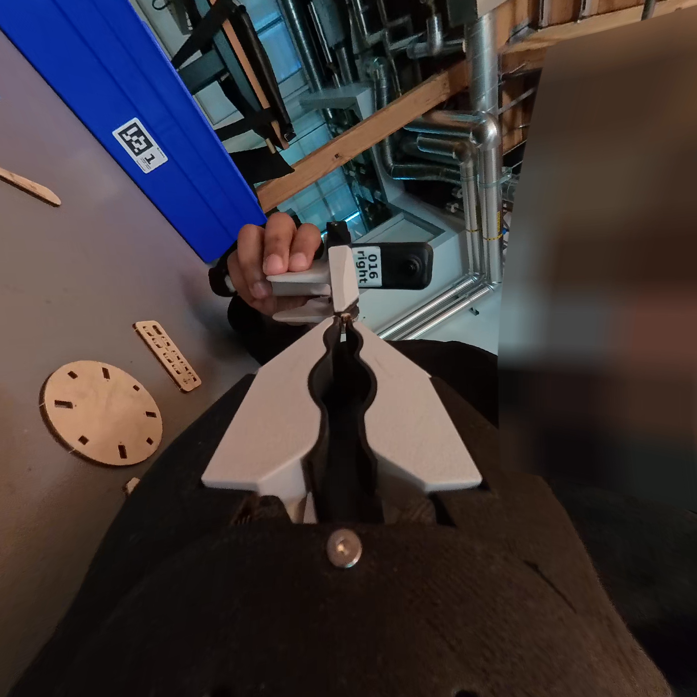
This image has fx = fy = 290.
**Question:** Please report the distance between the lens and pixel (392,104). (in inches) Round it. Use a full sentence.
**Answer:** The distance from the camera to pixel (392,104) is 98 in.

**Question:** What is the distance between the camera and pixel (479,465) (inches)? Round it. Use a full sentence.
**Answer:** Pixel (479,465) appears at a camera distance of 3 in.

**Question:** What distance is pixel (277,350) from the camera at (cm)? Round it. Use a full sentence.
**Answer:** Along the camera's viewing axis, pixel (277,350) is 34 cm out.

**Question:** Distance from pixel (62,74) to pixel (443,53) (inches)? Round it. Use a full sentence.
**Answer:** The estimated distance from pixel (62,74) to pixel (443,53) is 125 in.

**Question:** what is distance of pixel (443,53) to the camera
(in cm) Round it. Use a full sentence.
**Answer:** The distance between the lens and pixel (443,53) is 237 cm.

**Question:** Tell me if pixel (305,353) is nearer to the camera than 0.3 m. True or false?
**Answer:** true

